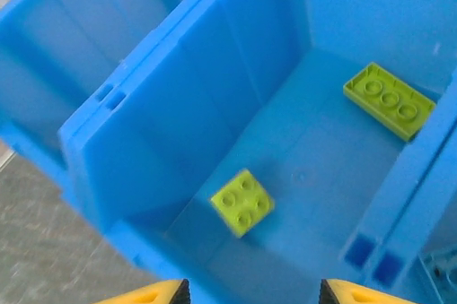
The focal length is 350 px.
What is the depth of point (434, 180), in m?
0.127
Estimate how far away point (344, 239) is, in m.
0.231
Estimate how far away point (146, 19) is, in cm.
34.4
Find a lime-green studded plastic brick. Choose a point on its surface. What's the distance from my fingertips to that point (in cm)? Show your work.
Where the fingertips would meet: at (254, 295), depth ≈ 9.3 cm
Lime-green studded plastic brick: at (391, 101), depth ≈ 25.7 cm
Ahead = object depth - fingertip depth = 25.7 - 9.3 = 16.4 cm
Right of the fingertips ≈ 10.1 cm
Down from the fingertips ≈ -8.1 cm
Distance = √(ahead² + right² + down²) = √(16.4² + 10.1² + (-8.1)²) = 20.9 cm
